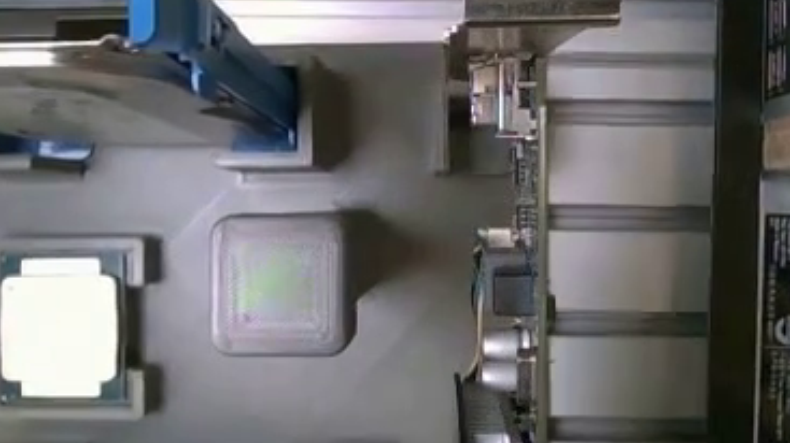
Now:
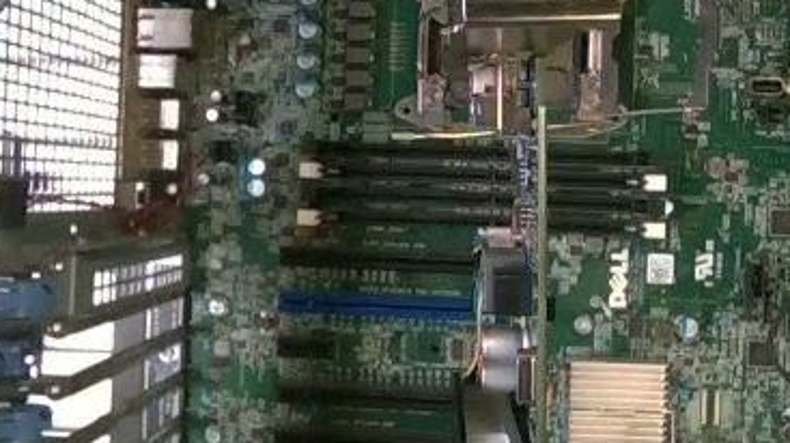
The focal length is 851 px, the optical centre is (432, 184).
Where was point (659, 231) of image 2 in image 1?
out of view
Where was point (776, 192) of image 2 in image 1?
out of view
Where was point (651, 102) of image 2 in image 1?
out of view
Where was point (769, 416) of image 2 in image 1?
out of view
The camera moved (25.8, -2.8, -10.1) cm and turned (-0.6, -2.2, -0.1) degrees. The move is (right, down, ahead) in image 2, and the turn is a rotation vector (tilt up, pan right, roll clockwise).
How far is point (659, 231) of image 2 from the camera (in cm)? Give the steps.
Same point in image 1: out of view, so can't triangulate
Depth by eye ≈ 35.9 cm
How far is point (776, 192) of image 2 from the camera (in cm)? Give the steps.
Same point in image 1: out of view, so can't triangulate
Depth by eye ≈ 37.1 cm
